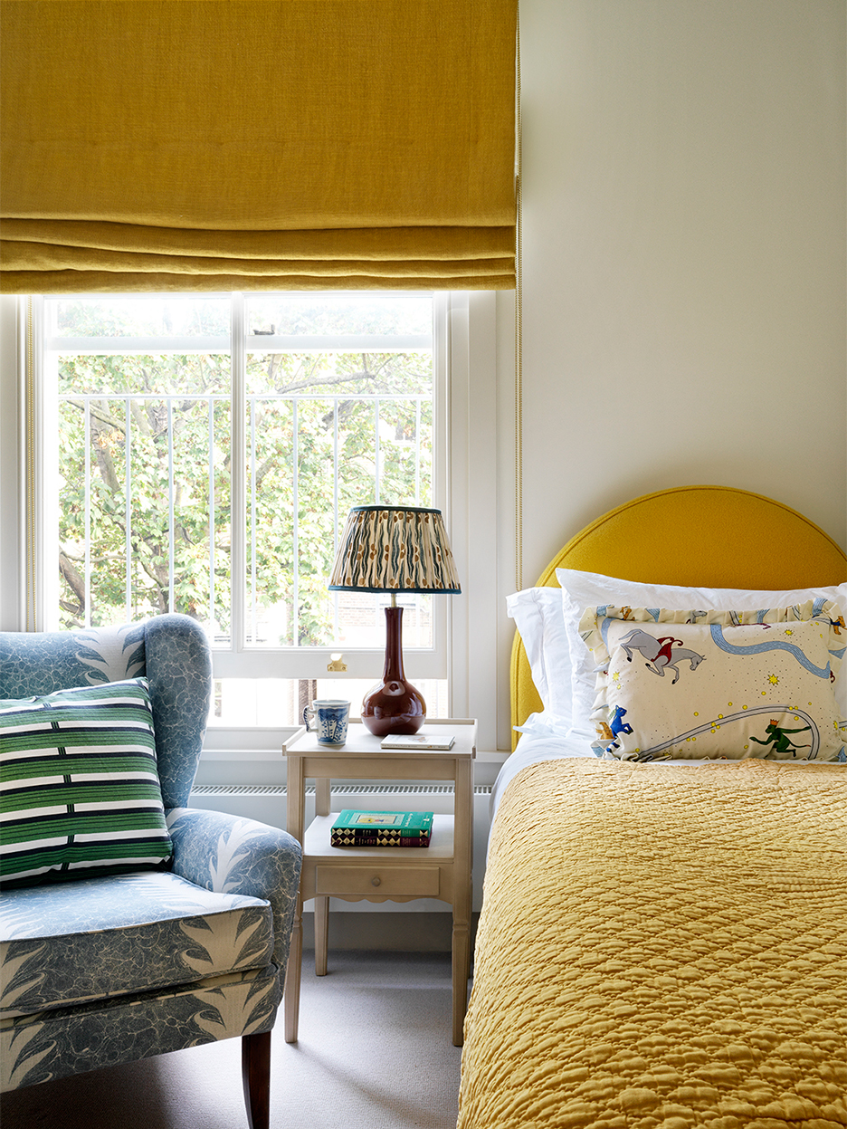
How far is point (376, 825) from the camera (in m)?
1.776
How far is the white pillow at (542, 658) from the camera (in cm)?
195.3
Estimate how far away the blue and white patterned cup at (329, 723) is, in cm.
176.0
